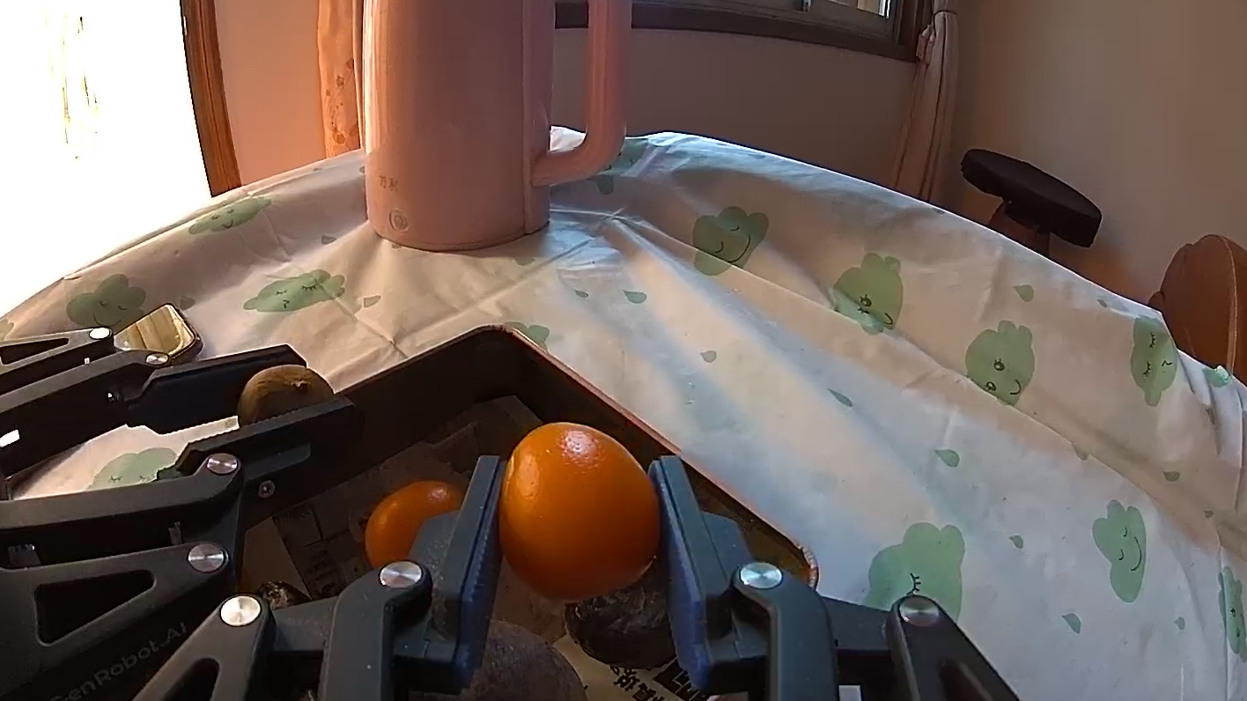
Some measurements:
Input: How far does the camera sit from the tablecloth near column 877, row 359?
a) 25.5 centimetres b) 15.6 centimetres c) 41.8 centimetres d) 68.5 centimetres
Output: a
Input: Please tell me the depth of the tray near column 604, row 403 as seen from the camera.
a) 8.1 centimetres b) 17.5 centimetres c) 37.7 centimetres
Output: b
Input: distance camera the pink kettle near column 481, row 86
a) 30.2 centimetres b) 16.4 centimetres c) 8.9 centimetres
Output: a
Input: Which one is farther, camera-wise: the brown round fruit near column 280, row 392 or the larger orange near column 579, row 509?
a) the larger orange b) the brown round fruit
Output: b
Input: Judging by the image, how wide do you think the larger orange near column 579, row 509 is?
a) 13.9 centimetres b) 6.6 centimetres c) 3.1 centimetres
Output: c
